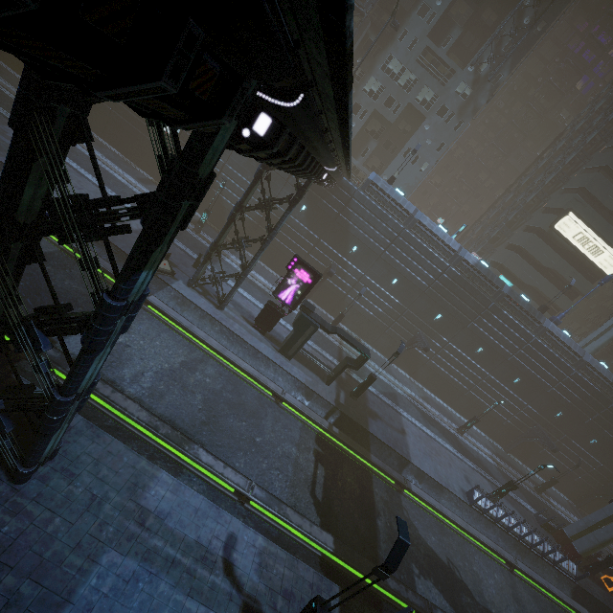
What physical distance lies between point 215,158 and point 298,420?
1677 cm

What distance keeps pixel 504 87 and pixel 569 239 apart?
38.1 meters

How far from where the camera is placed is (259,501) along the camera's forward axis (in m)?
12.6

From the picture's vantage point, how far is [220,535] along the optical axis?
10.4 meters

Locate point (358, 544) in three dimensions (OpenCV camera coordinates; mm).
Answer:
(2547, 11612, 14953)

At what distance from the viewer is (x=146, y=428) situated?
12.0 meters

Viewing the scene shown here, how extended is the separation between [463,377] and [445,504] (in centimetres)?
1629

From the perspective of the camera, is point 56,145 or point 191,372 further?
point 191,372

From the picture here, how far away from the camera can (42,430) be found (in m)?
7.31

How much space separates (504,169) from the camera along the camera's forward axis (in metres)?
61.7

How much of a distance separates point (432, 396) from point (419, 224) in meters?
19.4

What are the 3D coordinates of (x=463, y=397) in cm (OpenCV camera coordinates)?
(1825, 1066, 3572)

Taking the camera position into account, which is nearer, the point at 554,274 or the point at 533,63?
the point at 554,274

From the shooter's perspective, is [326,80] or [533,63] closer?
[326,80]

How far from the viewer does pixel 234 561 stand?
33.0ft

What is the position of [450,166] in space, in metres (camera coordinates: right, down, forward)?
(28.60, -27.84, 60.81)

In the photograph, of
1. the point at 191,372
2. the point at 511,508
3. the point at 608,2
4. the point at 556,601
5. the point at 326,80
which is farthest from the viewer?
the point at 608,2

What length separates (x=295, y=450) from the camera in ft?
55.9

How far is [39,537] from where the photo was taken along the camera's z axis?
7746mm

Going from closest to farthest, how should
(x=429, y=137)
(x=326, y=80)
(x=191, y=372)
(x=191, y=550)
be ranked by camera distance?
1. (x=326, y=80)
2. (x=191, y=550)
3. (x=191, y=372)
4. (x=429, y=137)

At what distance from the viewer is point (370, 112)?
39562mm

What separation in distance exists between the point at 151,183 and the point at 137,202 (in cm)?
3034

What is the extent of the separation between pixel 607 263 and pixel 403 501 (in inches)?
1631
